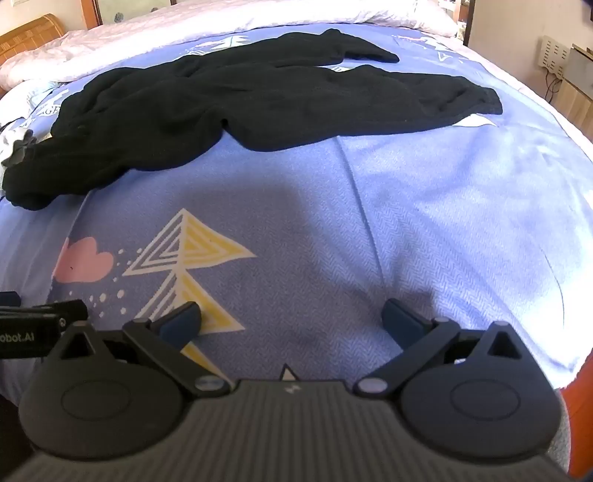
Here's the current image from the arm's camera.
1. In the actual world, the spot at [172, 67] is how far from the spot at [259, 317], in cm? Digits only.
43.6
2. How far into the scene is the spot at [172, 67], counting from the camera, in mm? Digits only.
355
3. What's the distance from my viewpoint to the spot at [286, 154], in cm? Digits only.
21.2
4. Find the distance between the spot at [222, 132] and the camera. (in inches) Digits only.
9.1
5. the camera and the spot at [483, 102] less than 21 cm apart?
No.
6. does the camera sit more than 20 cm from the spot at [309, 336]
No.
